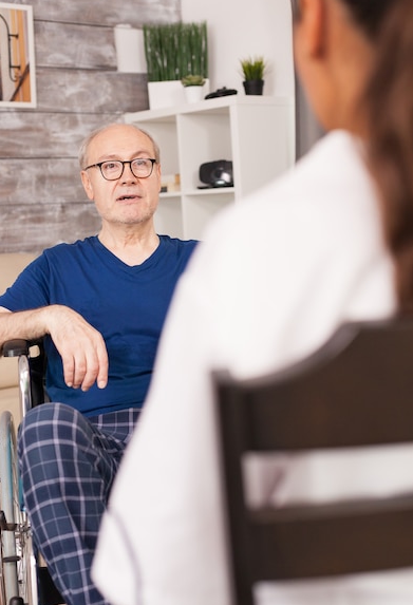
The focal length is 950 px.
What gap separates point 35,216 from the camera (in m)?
4.06

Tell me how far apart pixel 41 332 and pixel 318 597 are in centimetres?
124

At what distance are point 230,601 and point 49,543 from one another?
1006 millimetres

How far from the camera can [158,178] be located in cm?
247

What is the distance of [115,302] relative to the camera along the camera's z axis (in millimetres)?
2203

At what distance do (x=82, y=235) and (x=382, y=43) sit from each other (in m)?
3.56

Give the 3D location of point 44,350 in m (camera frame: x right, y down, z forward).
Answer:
(-0.36, 0.11, 2.12)

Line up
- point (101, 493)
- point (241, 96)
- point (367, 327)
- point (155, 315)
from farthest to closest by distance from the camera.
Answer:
point (241, 96)
point (155, 315)
point (101, 493)
point (367, 327)

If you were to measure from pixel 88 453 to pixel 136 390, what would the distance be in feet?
1.14

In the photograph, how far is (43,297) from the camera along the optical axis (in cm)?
220

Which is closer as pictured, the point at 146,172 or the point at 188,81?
the point at 146,172

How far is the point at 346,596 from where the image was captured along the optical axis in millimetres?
773

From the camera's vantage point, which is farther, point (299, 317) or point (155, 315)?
point (155, 315)

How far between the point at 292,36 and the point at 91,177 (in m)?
1.74

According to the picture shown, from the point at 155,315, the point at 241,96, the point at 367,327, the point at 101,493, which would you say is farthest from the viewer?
the point at 241,96

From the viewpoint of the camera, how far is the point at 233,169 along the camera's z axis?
378 cm

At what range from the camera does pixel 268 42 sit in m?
4.00

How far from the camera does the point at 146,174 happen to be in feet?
8.01

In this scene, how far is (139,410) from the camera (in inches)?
82.5

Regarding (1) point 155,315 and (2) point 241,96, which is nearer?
(1) point 155,315

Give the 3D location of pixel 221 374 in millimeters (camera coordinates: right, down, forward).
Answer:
(10, 51, 675)

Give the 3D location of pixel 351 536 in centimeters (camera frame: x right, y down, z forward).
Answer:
(11, 18, 71)

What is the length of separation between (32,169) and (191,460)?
3.43 meters
